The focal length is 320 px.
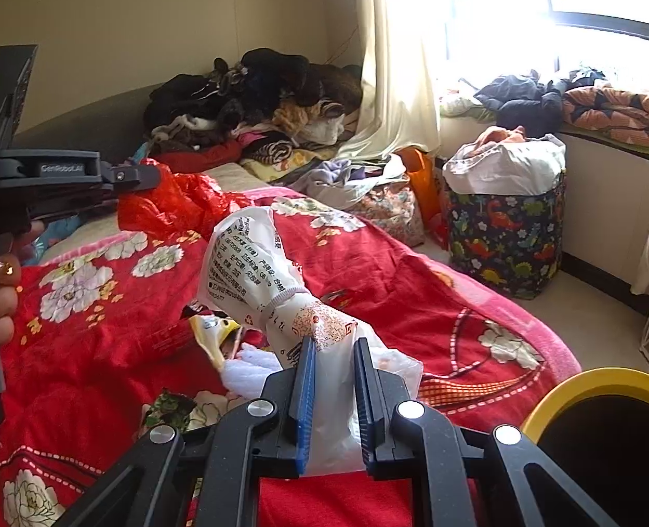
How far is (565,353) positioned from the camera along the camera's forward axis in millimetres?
298

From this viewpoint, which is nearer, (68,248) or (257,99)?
(68,248)

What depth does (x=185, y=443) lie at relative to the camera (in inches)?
2.71

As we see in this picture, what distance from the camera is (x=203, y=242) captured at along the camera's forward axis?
0.58m

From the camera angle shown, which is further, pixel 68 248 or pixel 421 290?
pixel 68 248

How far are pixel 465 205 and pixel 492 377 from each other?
1.02 metres

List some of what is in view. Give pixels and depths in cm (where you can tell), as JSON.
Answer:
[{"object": "green snack packet", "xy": [171, 408], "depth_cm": 21.8}, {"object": "white ribbed wrapper", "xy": [251, 372], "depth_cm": 23.4}, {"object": "yellow-and-white packet", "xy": [215, 336], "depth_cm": 27.4}, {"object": "white printed plastic bag", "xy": [259, 276], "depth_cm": 16.1}, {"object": "yellow-rimmed black bin", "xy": [628, 458]}]

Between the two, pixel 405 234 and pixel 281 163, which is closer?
pixel 405 234

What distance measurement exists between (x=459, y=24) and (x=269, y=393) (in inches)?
107.85

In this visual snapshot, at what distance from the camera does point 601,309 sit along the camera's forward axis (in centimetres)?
94.8

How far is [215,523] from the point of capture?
0.137ft

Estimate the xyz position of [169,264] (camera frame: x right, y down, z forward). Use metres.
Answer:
(-0.277, 0.001, 0.524)

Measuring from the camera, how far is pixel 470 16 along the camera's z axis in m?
1.68

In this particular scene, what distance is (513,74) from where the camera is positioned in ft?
4.12

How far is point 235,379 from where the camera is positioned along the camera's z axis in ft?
0.76

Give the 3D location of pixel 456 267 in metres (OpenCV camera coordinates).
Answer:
(0.596, 0.019, 1.358)

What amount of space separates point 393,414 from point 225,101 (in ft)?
6.18

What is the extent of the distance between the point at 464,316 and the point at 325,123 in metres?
1.61
